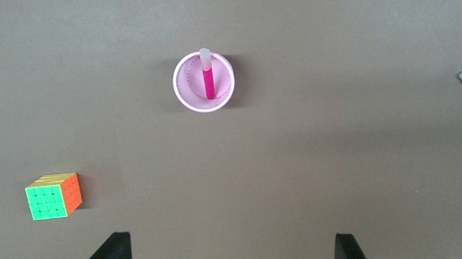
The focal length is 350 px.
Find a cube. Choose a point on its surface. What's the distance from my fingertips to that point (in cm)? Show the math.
Where the fingertips would meet: pixel (233, 254), depth ≈ 16.4 cm
Cube: pixel (53, 196), depth ≈ 57.6 cm
Ahead = object depth − fingertip depth = 57.6 − 16.4 = 41.2 cm
Right of the fingertips ≈ -32.9 cm
Down from the fingertips ≈ 5.9 cm
Total distance = √(ahead² + right² + down²) = √(41.2² + (-32.9)² + 5.9²) = 53.1 cm
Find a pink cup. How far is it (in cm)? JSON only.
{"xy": [190, 72], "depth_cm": 59.1}
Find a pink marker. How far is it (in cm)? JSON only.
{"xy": [204, 53], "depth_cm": 48.3}
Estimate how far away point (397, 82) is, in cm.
61.4
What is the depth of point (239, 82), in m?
0.604
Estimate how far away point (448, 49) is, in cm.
60.5
